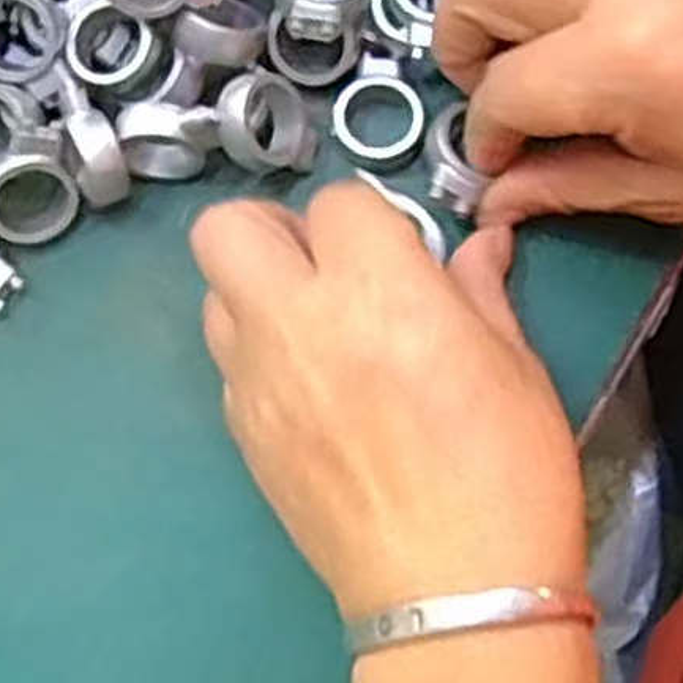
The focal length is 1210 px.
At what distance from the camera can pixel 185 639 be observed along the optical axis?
1.032ft

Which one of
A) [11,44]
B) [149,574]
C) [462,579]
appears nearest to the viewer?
[462,579]

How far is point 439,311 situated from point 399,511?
0.045 m

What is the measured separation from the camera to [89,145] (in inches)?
12.85

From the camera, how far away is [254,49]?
33.9 cm

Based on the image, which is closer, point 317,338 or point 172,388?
point 317,338

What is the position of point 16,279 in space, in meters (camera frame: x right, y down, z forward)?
(-0.090, -0.017, 0.337)

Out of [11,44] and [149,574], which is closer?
[149,574]

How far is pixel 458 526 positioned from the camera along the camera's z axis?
0.837 feet

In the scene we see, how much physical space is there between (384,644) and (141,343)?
0.397 feet

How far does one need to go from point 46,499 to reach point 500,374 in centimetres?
13.2

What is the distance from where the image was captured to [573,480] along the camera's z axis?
266mm

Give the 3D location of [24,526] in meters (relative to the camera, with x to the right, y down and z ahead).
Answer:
(-0.083, 0.049, 0.324)

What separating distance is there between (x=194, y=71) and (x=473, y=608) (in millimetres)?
171

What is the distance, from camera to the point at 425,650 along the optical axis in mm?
251

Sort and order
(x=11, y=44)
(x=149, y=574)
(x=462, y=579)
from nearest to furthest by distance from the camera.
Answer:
(x=462, y=579) → (x=149, y=574) → (x=11, y=44)

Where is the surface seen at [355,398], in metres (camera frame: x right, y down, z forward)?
(0.003, 0.012, 0.265)

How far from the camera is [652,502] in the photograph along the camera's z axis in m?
0.545

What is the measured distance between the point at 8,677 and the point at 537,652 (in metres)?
0.142

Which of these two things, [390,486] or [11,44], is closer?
[390,486]

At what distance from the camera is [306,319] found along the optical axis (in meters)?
0.272

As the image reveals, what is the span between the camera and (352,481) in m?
0.266

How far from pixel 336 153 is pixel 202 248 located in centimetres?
6.9
